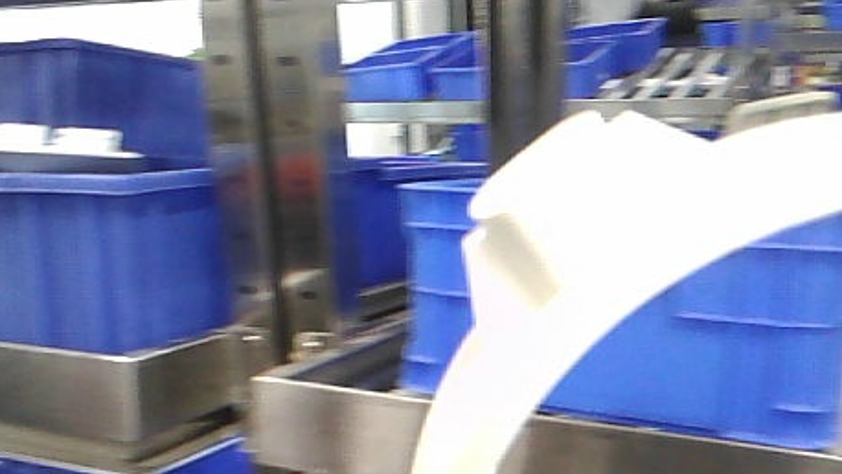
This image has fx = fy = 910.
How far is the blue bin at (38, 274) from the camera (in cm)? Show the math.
Physical size: about 15.3 cm
Edges: (38, 175), (38, 344)
Apparent size = 344 - 175 = 169 px
Distance = focal length * physical size / apparent size = 910 * 15.3 / 169 = 82.4 cm
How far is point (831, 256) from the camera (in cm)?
56.5
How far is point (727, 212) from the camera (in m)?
0.091
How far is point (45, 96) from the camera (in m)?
1.003
